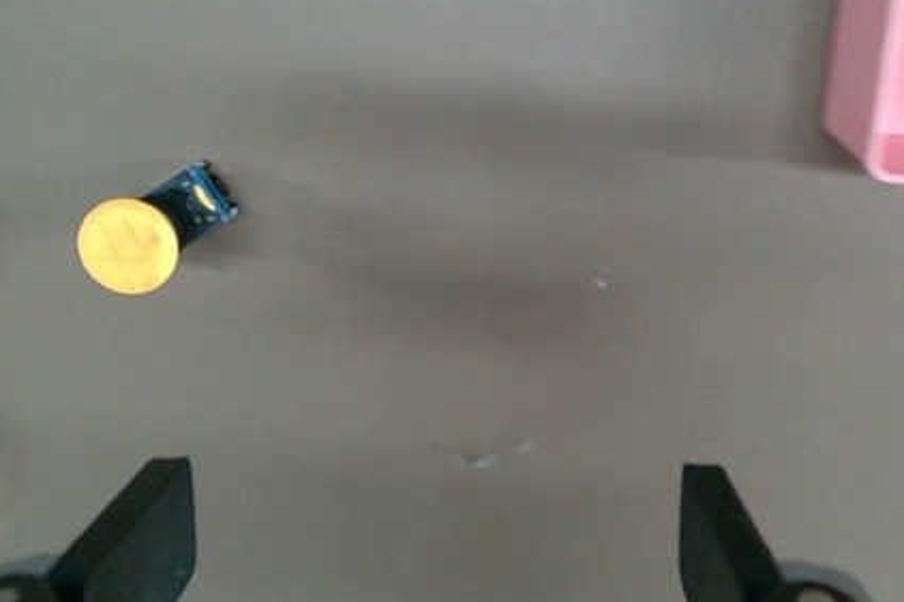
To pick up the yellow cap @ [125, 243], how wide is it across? Just about 4.0 cm.
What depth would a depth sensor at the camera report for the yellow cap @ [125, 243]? That's 32.1 cm.
